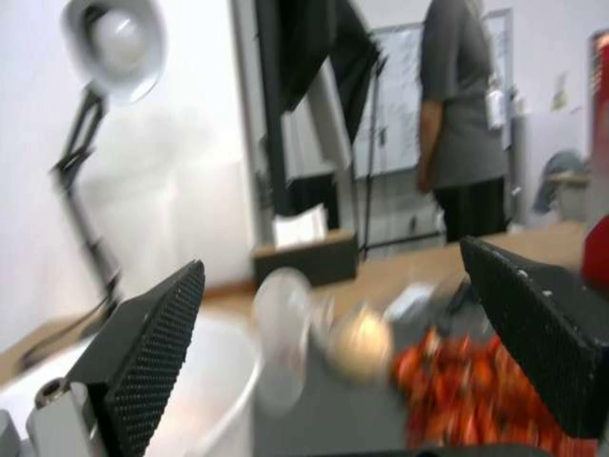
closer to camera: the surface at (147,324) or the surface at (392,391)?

surface at (147,324)

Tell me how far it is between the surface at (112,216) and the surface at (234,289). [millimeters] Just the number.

310

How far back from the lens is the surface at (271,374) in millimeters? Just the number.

342

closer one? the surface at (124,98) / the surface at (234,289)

surface at (124,98)

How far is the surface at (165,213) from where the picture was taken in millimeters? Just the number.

730

